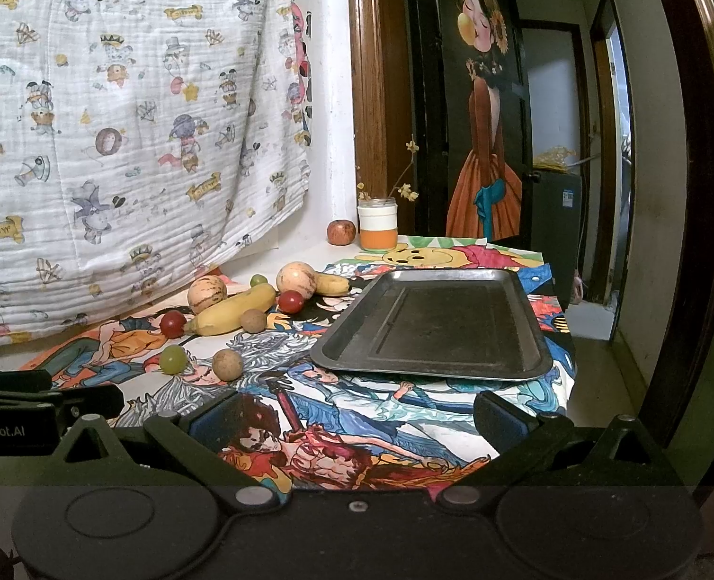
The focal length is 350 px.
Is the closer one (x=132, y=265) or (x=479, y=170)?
(x=132, y=265)

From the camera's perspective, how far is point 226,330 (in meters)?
0.367

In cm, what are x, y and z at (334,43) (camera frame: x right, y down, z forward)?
(-5.7, -62.6, 73.5)

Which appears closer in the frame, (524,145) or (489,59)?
(489,59)

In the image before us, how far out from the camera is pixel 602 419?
41.62 inches

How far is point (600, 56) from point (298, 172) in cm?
246.4

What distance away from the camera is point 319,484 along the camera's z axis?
0.172m

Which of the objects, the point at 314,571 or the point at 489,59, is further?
the point at 489,59

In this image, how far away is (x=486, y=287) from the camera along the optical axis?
467mm

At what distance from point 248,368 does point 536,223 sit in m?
1.714

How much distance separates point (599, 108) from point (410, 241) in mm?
2198

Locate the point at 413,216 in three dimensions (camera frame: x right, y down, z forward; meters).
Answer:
(0.167, -0.220, 1.028)

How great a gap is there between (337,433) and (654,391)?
3.696 ft

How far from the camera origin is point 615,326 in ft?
4.948

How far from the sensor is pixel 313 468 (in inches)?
7.21

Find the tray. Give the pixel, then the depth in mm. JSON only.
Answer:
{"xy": [438, 325], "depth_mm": 371}

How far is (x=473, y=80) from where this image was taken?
1060 mm

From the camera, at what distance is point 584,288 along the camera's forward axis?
7.177ft
